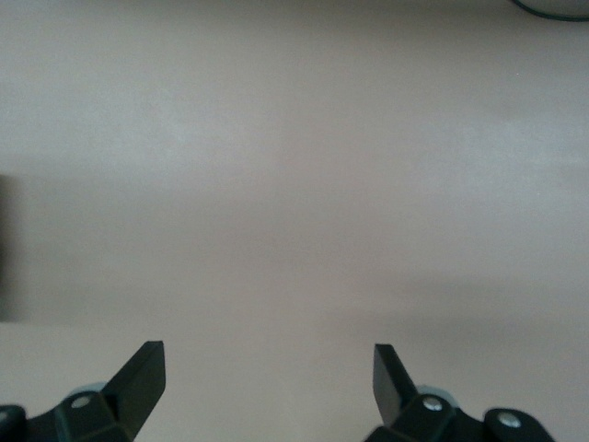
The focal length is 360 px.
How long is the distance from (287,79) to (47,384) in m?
0.67

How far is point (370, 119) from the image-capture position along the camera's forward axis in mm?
570

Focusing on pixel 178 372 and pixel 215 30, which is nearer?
pixel 215 30

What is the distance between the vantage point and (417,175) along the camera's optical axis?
22.70 inches

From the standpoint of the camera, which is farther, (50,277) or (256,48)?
(50,277)

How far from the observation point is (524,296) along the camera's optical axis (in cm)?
59.2

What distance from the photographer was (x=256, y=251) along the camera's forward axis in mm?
594

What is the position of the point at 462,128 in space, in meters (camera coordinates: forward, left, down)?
(0.568, -0.266, -0.151)

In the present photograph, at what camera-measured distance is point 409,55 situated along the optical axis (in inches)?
22.00

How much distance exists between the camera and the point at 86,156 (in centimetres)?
58.5

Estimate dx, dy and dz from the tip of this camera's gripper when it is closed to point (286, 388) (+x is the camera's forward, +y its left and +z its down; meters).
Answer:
(0.453, 0.007, 0.228)

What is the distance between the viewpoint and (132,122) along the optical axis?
1.897 feet

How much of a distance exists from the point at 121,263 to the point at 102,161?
0.17 m

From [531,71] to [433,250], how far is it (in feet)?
1.05

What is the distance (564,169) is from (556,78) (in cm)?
14.5

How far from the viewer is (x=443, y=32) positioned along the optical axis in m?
0.56

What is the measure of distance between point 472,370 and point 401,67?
52.0cm

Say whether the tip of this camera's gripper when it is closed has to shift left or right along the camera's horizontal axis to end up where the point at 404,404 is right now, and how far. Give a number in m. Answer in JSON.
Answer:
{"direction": "right", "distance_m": 0.045}

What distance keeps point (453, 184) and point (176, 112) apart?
465mm

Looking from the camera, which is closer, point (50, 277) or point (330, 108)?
point (330, 108)

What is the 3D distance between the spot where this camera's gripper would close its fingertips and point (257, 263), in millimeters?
436

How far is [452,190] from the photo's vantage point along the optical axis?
57.8 cm

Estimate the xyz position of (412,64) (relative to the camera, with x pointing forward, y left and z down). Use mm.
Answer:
(560, -183, -249)

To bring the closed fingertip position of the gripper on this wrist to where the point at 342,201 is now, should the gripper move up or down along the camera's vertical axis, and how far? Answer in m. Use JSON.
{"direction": "up", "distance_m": 0.094}

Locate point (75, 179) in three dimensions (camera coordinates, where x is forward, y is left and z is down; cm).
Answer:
(59.0, 36.9, -7.2)
